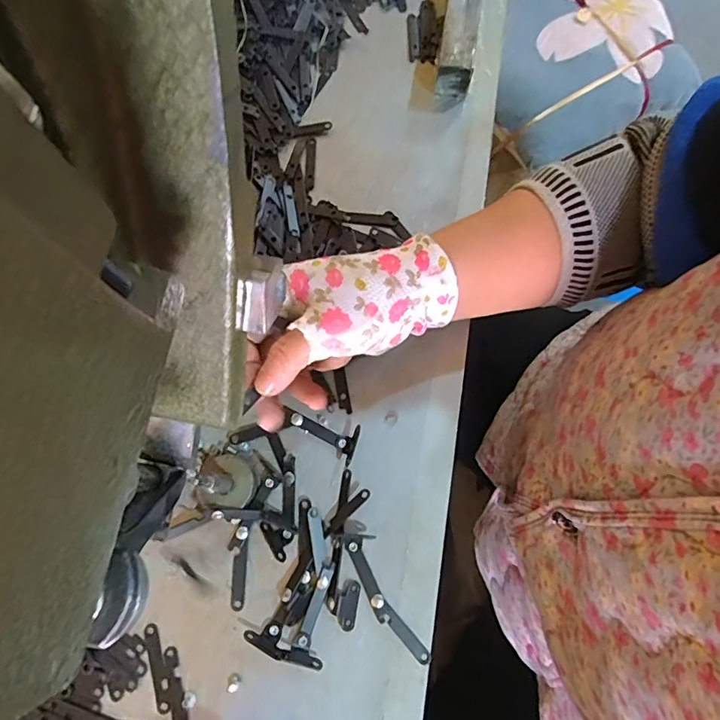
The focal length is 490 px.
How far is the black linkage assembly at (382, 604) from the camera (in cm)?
32.3
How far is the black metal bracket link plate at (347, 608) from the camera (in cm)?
32.1
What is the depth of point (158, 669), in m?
0.314
